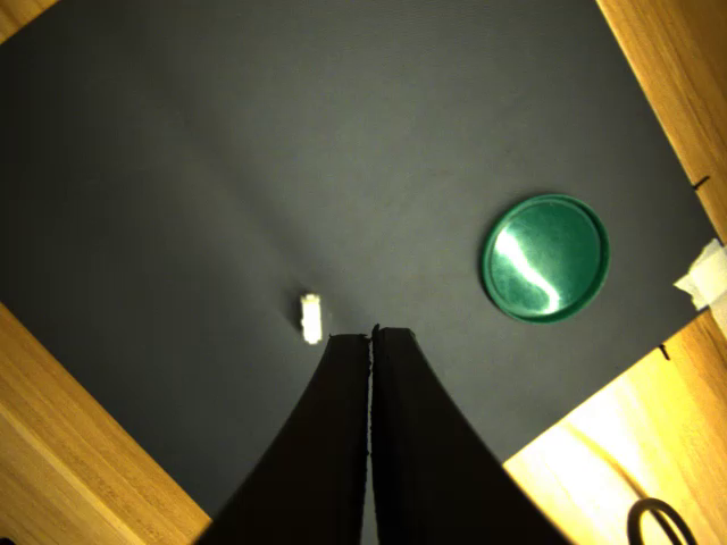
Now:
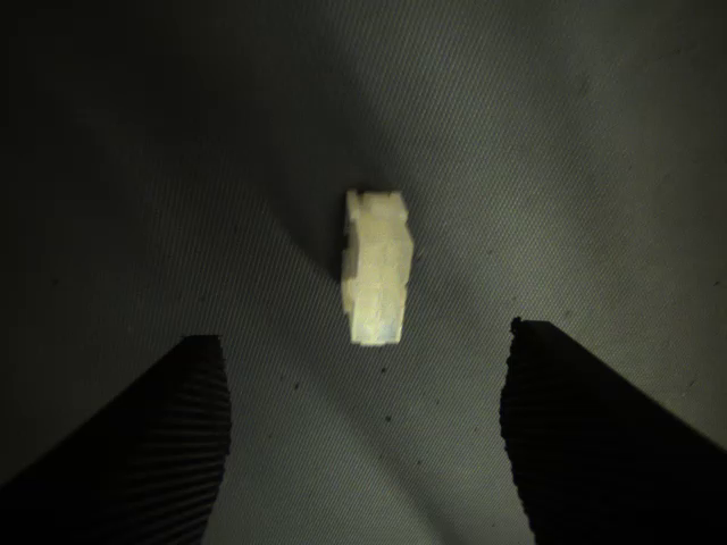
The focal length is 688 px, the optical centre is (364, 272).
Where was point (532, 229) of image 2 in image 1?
[346, 307]
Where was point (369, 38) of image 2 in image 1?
[260, 236]
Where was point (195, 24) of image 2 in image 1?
[191, 241]
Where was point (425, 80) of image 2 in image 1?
[285, 249]
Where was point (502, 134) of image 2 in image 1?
[323, 267]
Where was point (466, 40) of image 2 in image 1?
[299, 232]
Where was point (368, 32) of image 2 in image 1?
[259, 234]
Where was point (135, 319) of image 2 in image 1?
[171, 374]
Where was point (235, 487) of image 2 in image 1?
[226, 468]
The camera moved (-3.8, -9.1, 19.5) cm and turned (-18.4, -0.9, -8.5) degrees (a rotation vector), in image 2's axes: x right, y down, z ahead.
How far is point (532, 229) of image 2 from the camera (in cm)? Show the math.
In image 1: (346, 307)
Lens distortion: small
Corrected for the turn = (346, 307) rotated by (18.4, 0.9, 8.5) degrees = (368, 80)
Parallax in x = 368 - 532 = -164 px
Pixels from centre = 368 - 364 = 4 px
Depth = (focal length · move right - pixels from centre · move ahead) / parallax = (688 · (-3.8) - 4 · 19.5) / (-164) = (-2614.4 - 78) / (-164) = -2692.4 / (-164) = 16.4 cm
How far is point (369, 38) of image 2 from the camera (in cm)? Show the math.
In image 1: (260, 236)
Lens distortion: small
Corrected for the turn = (260, 236) rotated by (18.4, 0.9, 8.5) degrees = (288, -12)
Parallax in x = 288 - 369 = -81 px
Pixels from centre = 288 - 364 = -76 px
Depth = (focal length · move right - pixels from centre · move ahead) / parallax = (688 · (-3.8) - (-76) · 19.5) / (-81) = (-2614.4 - (-1482)) / (-81) = -1132.4 / (-81) = 14.0 cm
